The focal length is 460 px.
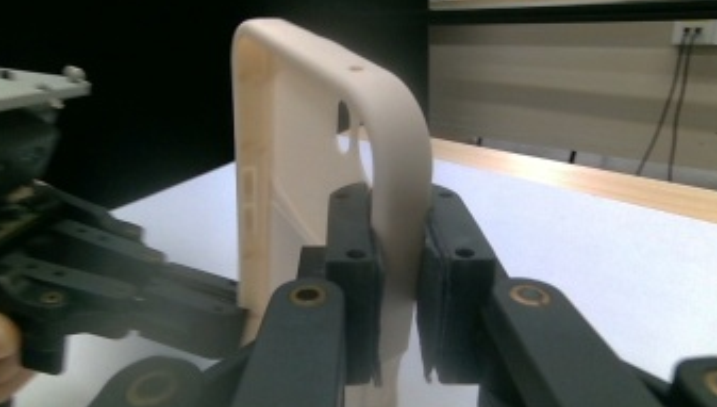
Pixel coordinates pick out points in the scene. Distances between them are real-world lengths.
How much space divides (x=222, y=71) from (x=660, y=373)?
4.758 feet

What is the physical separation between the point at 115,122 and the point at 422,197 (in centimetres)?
138.5

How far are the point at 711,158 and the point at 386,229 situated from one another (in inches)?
60.19

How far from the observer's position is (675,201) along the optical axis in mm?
404

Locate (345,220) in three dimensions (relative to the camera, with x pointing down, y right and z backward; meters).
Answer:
(0.003, -0.002, -0.089)

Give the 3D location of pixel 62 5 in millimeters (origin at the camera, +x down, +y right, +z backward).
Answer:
(-486, -725, -1097)

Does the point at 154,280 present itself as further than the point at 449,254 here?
Yes

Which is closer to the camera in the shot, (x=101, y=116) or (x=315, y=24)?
(x=101, y=116)

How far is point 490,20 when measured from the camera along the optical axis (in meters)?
1.181

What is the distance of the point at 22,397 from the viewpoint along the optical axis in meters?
0.284

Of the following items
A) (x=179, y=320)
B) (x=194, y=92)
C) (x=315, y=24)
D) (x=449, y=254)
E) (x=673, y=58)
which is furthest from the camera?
(x=315, y=24)

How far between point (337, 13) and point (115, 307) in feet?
4.959

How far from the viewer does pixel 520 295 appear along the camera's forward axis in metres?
0.071

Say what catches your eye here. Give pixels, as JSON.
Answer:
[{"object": "case", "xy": [324, 139]}]

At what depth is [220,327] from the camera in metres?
0.178

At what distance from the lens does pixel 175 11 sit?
130.4cm

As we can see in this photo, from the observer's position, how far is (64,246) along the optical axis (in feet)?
0.623

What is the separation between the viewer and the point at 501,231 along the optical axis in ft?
1.228
